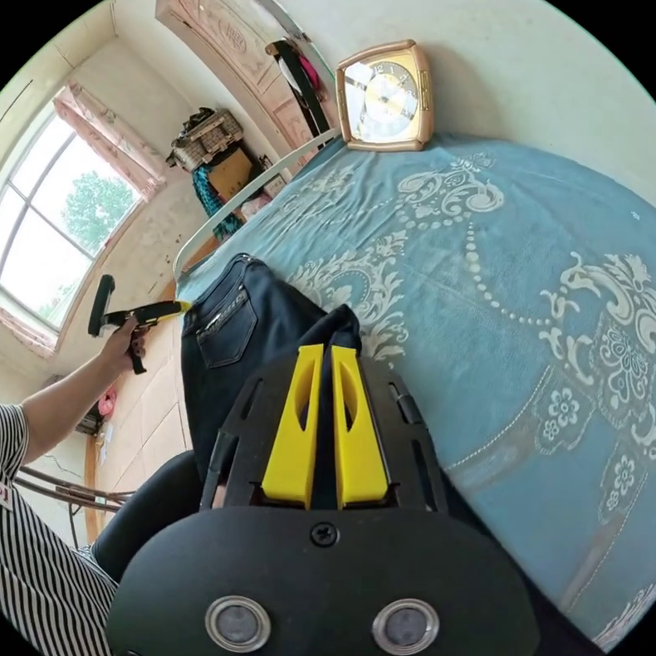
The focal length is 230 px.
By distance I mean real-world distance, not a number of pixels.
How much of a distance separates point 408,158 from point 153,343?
3.000m

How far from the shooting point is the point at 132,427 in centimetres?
170.9

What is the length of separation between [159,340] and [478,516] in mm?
2966

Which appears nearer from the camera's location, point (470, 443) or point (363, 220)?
point (470, 443)

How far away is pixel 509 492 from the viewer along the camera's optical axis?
0.468 feet

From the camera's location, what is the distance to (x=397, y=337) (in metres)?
0.293

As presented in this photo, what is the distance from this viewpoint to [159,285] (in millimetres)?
2654

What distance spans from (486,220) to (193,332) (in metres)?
0.611

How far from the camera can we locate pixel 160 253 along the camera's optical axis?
2.462 metres

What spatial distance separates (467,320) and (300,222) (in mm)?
498

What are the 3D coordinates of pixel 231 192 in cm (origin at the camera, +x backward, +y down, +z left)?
(-193.2, -131.6, 90.6)

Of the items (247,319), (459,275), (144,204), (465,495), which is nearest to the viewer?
(465,495)

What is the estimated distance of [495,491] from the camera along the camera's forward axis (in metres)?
0.151

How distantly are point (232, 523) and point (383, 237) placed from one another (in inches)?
17.51

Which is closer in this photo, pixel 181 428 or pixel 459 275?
pixel 459 275

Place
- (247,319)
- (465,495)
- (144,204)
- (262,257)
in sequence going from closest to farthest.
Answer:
(465,495) < (247,319) < (262,257) < (144,204)

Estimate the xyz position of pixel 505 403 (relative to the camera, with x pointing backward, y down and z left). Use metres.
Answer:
(-0.191, 0.072, -0.184)

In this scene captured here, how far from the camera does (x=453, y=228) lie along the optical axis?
0.346 meters

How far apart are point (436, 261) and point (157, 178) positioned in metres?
3.017

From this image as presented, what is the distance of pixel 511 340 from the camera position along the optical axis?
8.63 inches

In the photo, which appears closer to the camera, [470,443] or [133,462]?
[470,443]

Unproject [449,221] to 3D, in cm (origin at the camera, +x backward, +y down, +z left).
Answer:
(-35.9, -19.2, -21.2)

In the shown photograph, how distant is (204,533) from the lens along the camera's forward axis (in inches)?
1.43
